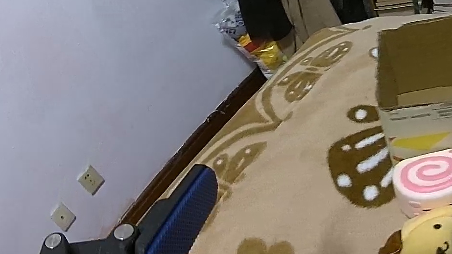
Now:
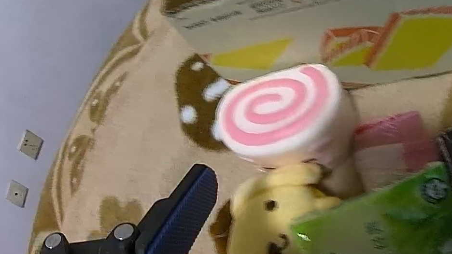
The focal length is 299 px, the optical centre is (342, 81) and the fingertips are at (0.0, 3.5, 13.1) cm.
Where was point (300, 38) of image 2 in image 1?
out of view
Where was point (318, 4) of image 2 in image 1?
out of view
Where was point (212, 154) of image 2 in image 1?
[364, 209]
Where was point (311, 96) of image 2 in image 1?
out of view
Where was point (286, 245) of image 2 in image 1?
[447, 248]
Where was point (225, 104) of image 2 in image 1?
[399, 169]
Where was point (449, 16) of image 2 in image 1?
out of view
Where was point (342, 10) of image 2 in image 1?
out of view
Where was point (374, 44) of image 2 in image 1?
out of view
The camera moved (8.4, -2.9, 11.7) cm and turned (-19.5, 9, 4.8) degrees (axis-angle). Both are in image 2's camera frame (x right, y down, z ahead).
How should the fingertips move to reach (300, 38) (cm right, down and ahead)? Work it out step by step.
Same point in image 1: out of view, so can't triangulate
Depth by eye ≈ 15.9 cm
Right of the camera = (x − centre x) × depth ÷ focal length = (300 − 342) × 15.9 ÷ 299 = -2.2 cm
Down from the camera = (y − centre y) × depth ÷ focal length = (38 − 81) × 15.9 ÷ 299 = -2.3 cm
Offset = (right, down, depth) − fingertips = (-2.2, -2.3, 15.9) − (0.0, 3.5, 13.1) = (-2.2, -5.8, 2.8) cm
Would the fingertips close on that exact spot? no
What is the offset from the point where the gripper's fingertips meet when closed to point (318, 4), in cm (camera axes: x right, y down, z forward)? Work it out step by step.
Same point in image 1: out of view, so can't triangulate
Depth by eye ≈ 13.7 cm
Right of the camera = (x − centre x) × depth ÷ focal length = (318 − 342) × 13.7 ÷ 299 = -1.1 cm
Down from the camera = (y − centre y) × depth ÷ focal length = (4 − 81) × 13.7 ÷ 299 = -3.5 cm
Offset = (right, down, depth) − fingertips = (-1.1, -3.5, 13.7) − (0.0, 3.5, 13.1) = (-1.1, -7.0, 0.6) cm
Would the fingertips close on that exact spot? no
